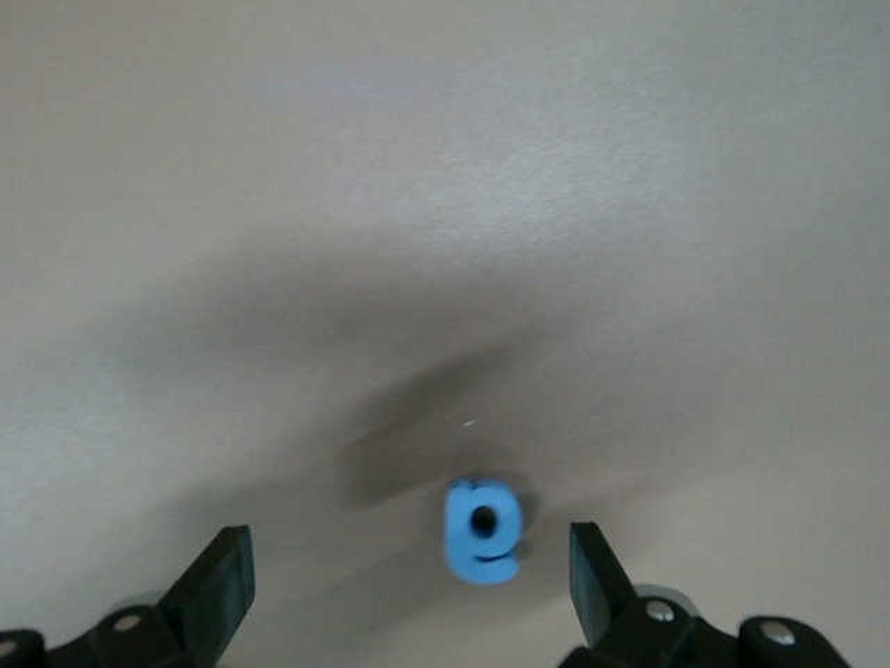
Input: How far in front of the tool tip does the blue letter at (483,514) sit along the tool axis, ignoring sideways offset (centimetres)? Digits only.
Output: 1.2
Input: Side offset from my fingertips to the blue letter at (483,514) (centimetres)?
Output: right by 2.2
